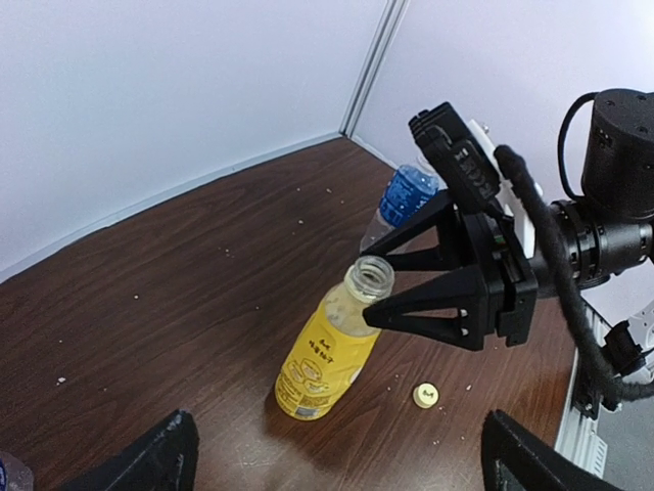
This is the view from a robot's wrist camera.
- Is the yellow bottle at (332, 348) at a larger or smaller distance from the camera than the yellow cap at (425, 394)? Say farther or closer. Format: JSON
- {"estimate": "closer"}
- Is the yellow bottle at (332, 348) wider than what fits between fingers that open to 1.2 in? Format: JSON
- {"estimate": true}
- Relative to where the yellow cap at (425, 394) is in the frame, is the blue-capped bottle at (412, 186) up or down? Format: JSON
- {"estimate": "up"}
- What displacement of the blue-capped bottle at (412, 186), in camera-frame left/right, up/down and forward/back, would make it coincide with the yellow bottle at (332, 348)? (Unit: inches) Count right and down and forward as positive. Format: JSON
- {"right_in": -3.8, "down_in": 6.0, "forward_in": -6.6}
